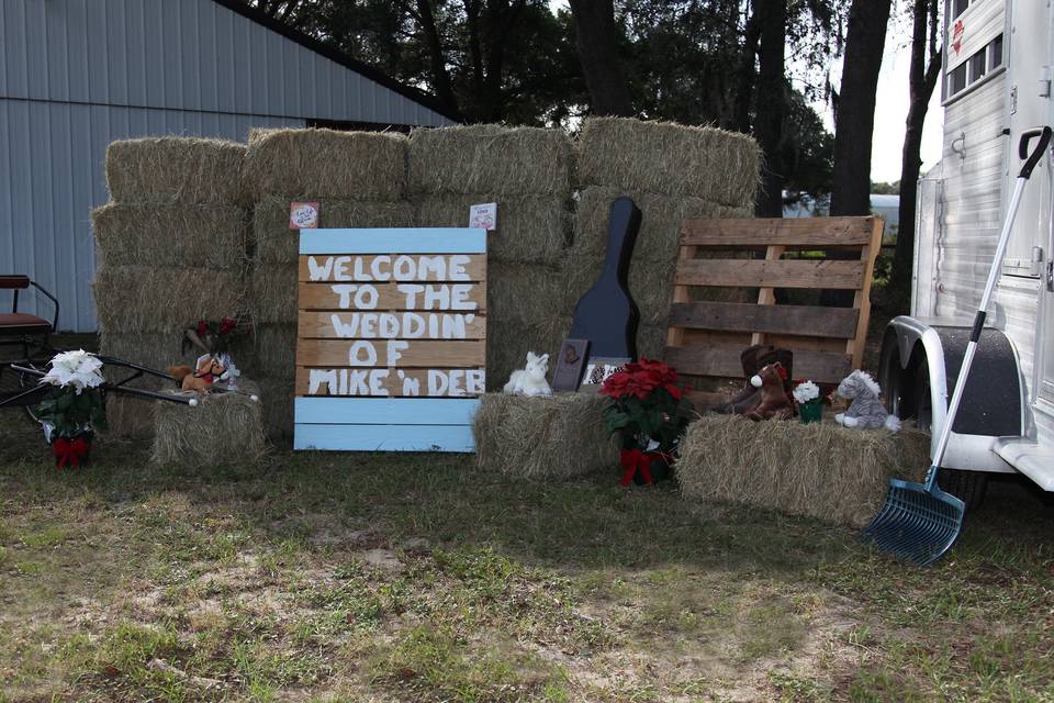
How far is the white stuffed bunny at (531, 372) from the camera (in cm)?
596.5
